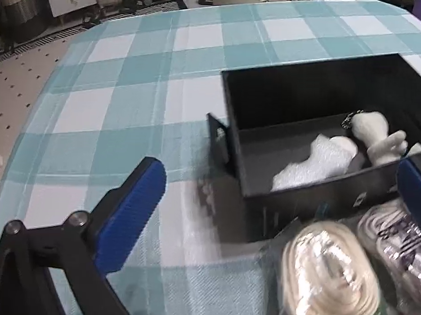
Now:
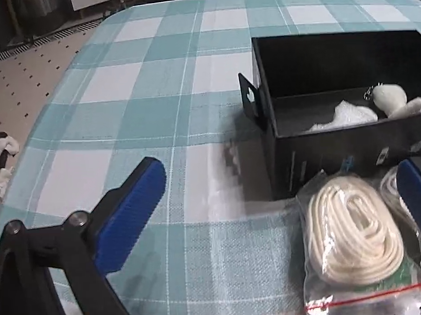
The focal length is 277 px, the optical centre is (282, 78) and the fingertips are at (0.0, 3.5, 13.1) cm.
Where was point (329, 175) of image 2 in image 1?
[303, 222]
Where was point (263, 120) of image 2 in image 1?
[233, 168]
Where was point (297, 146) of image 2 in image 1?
[268, 201]
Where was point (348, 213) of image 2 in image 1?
[323, 263]
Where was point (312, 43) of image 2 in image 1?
[286, 73]
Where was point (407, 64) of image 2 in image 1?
[389, 88]
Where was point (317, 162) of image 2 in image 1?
[291, 209]
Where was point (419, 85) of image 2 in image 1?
[402, 113]
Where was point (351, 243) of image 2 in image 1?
[325, 294]
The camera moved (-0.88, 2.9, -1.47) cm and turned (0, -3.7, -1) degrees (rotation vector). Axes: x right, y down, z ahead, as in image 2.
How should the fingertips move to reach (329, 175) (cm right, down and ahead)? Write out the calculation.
Same point in image 1: (303, 222)
Lens distortion: too large to triangulate
Depth by eye ≈ 18.4 cm
Right of the camera ≈ 3.3 cm
Down from the camera ≈ 6.8 cm
Offset = (right, down, depth) − fingertips = (3.3, 6.8, 18.4) − (0.0, 3.5, 13.1) = (3.3, 3.3, 5.3) cm
Between the fingers? no
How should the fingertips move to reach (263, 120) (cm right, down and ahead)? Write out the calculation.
Same point in image 1: (233, 168)
Lens distortion: too large to triangulate
Depth by eye ≈ 19.4 cm
Right of the camera = (x − centre x) × depth / focal length = (263 − 282) × 19.4 / 277 = -1.3 cm
Down from the camera = (y − centre y) × depth / focal length = (120 − 78) × 19.4 / 277 = 2.9 cm
Offset = (right, down, depth) − fingertips = (-1.3, 2.9, 19.4) − (0.0, 3.5, 13.1) = (-1.3, -0.6, 6.3) cm
Between the fingers? no
